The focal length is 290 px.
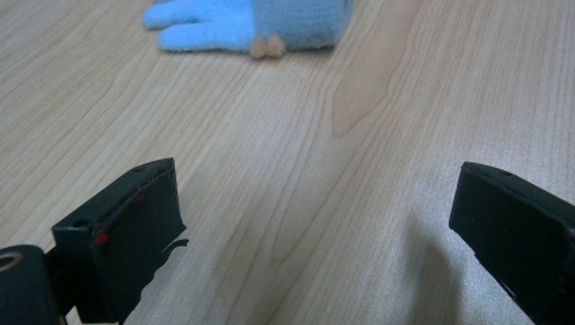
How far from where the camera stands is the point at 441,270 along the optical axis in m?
0.098

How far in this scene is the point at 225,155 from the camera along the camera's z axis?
131mm

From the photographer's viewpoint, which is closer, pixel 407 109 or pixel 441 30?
pixel 407 109

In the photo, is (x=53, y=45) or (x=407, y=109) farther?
(x=53, y=45)

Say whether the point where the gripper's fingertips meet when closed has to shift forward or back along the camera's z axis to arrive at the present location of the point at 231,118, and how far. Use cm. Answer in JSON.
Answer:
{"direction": "forward", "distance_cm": 2.9}

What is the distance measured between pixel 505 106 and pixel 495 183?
0.249 feet

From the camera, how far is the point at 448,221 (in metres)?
0.106

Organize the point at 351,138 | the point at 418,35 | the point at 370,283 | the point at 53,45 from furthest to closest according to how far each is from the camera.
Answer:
the point at 53,45, the point at 418,35, the point at 351,138, the point at 370,283

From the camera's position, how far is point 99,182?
0.133 m

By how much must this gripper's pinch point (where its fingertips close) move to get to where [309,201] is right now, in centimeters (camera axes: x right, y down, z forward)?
(-0.1, 0.9, 0.3)

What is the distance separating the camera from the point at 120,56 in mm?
175

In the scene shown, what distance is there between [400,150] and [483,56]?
70mm

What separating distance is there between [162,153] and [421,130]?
116mm

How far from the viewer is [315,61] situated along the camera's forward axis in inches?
6.00

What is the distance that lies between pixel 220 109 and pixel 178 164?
0.034m

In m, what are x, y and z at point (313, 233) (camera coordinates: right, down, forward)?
(0.010, 0.027, 0.109)

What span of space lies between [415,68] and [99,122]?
0.162 m

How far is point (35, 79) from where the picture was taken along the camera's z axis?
175mm

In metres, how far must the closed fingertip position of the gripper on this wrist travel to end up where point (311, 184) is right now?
0.007

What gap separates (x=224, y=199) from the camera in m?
0.121

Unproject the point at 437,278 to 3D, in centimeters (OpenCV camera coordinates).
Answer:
(5.0, 3.9, 9.7)

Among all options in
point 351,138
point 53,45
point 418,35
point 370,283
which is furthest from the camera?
point 53,45

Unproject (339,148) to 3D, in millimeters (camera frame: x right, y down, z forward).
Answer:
(23, -6, 126)

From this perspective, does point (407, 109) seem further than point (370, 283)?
Yes

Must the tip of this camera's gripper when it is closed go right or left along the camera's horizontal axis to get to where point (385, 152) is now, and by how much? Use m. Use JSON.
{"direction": "right", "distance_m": 0.031}

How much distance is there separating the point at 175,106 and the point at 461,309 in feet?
0.481

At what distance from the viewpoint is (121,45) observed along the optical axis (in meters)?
0.180
